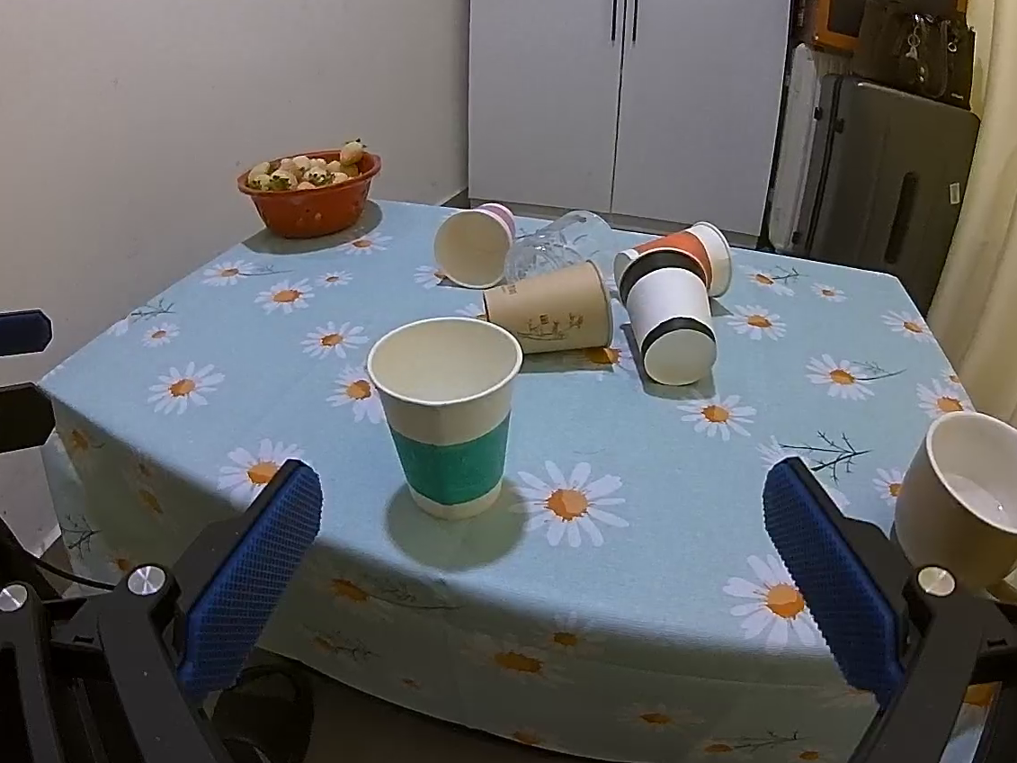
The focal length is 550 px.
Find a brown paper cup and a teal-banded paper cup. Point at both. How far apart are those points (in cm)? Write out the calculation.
Brown paper cup: pixel (552, 311), depth ~ 39.6 cm
Teal-banded paper cup: pixel (442, 376), depth ~ 29.2 cm
Difference across the image ~ 7.1 cm
Depth difference = 39.6 - 29.2 = 10.4 cm
Total distance = sqrt(difference across the image**2 + depth difference**2) = sqrt(7.1**2 + 10.4**2) = 12.6 cm
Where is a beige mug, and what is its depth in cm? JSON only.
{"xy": [982, 498], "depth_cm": 25.3}
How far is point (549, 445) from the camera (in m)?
0.341
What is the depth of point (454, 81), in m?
1.689
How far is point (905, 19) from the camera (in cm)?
90.4
